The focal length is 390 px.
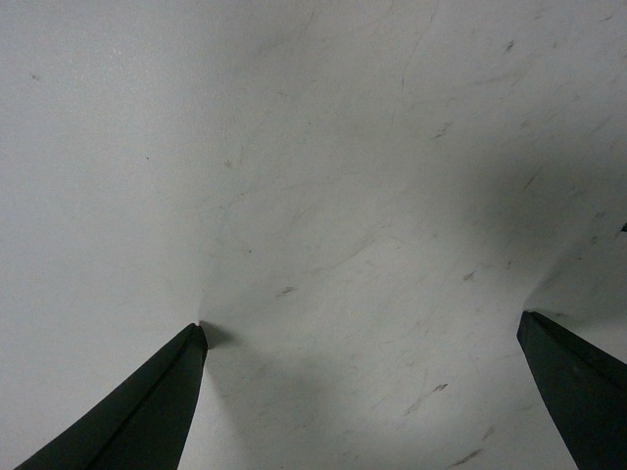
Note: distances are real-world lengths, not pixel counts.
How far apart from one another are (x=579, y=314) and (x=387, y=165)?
65 mm

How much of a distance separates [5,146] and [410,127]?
9.6 cm

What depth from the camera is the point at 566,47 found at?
87 millimetres

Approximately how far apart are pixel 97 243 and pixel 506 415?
12.1cm

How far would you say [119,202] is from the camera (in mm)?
95

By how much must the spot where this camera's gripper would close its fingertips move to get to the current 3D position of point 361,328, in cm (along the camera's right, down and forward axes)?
(0.5, 0.1, 0.3)

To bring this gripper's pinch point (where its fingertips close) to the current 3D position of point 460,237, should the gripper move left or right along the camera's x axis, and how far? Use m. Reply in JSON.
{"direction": "right", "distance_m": 0.029}

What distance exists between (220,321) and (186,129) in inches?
1.92

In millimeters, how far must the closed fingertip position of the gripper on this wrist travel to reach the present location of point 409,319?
18

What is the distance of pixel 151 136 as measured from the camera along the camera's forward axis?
0.09 meters

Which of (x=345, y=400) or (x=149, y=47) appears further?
(x=345, y=400)

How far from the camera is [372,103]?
89 mm

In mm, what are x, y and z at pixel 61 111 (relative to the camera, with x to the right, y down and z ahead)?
(-59, -30, 90)

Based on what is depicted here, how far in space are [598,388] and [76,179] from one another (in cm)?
12.2

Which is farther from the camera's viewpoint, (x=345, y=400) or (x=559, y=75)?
(x=345, y=400)

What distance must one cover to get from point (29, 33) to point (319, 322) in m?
0.10

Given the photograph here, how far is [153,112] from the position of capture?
0.09 metres

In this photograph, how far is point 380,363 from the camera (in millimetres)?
107

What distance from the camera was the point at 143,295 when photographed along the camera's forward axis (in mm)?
101

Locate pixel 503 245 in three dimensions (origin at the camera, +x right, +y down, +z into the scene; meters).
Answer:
(0.047, 0.001, 0.097)

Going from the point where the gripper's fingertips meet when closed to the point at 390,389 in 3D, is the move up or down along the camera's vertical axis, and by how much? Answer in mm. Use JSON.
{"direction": "down", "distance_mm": 19}

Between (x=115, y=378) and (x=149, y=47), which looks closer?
(x=149, y=47)

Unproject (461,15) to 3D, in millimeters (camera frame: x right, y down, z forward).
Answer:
(33, -49, 85)

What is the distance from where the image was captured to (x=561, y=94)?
8.9 cm

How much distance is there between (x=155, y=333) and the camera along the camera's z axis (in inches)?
4.07
